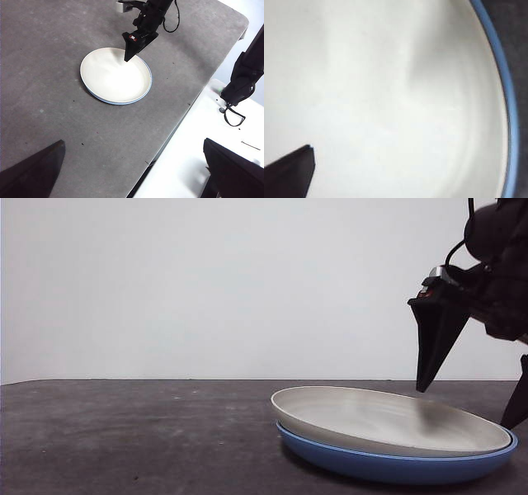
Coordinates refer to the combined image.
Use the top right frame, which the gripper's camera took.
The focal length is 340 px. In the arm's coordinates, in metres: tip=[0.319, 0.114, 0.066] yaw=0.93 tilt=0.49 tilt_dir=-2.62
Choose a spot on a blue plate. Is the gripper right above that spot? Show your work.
Blue plate: at (499, 74)
Going straight down, the gripper lands at: (474, 128)
Error right in the picture ≈ 0.011 m
Error up in the picture ≈ 0.026 m
Picture right, in the arm's axes = (cos(yaw), sin(yaw)) = (cos(0.93), sin(0.93)) = (0.598, 0.802)
Picture up, in the arm's axes = (-sin(yaw), cos(yaw)) = (-0.802, 0.598)
Move = error right × picture right + error up × picture up = 0.011 × (0.598, 0.802) + 0.026 × (-0.802, 0.598) = (-0.014, 0.024) m
Target = tip + move = (0.319, 0.114) + (-0.014, 0.024) = (0.305, 0.138) m
Length of the move = √((-0.014)² + 0.024²) = 0.028 m
Lined up (within 0.02 m)? 0.028 ≥ 0.02, so no
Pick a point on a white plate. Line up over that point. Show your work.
White plate: at (343, 42)
Going straight down, the gripper lands at: (474, 128)
Error right in the picture ≈ -0.074 m
Error up in the picture ≈ 0.034 m
Picture right, in the arm's axes = (cos(yaw), sin(yaw)) = (cos(0.93), sin(0.93)) = (0.598, 0.802)
Picture up, in the arm's axes = (-sin(yaw), cos(yaw)) = (-0.802, 0.598)
Move = error right × picture right + error up × picture up = -0.074 × (0.598, 0.802) + 0.034 × (-0.802, 0.598) = (-0.072, -0.039) m
Target = tip + move = (0.319, 0.114) + (-0.072, -0.039) = (0.247, 0.075) m
Length of the move = √((-0.072)² + (-0.039)²) = 0.082 m
Lined up before the move (within 0.02 m)? 0.082 ≥ 0.02, so no
